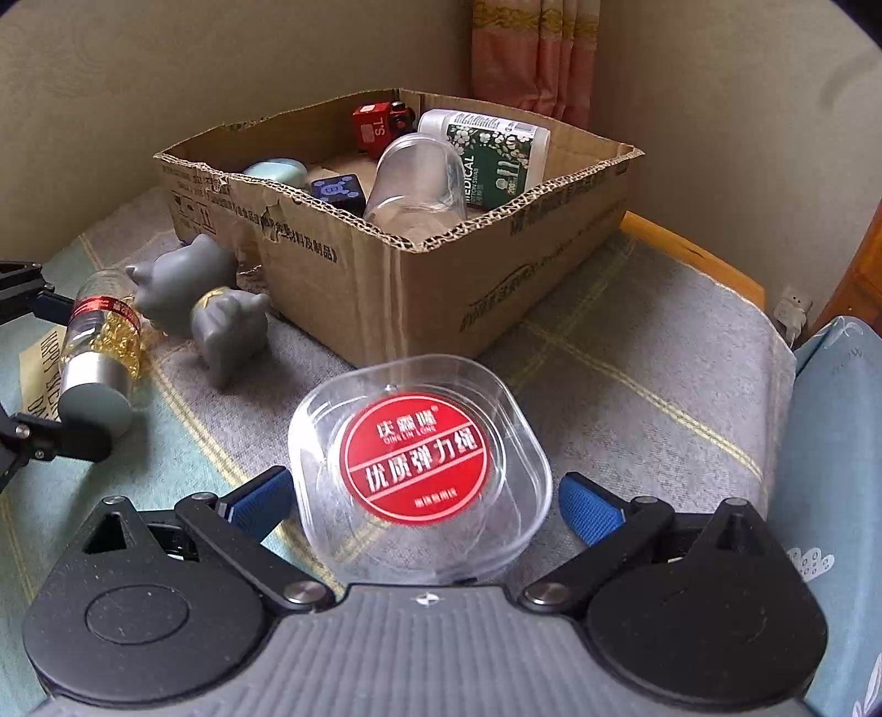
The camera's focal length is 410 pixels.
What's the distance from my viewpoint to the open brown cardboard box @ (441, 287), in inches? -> Roughly 5.1 in from the viewpoint.
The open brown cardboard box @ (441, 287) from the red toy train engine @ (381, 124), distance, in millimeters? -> The distance is about 254 mm.
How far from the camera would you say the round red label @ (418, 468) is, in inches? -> 4.5 in or so.
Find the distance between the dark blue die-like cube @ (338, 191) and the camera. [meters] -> It's about 0.215 m away.
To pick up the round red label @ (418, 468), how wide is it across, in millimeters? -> roughly 44 mm
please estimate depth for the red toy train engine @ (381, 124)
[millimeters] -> The camera is 298 mm from the red toy train engine @ (381, 124).
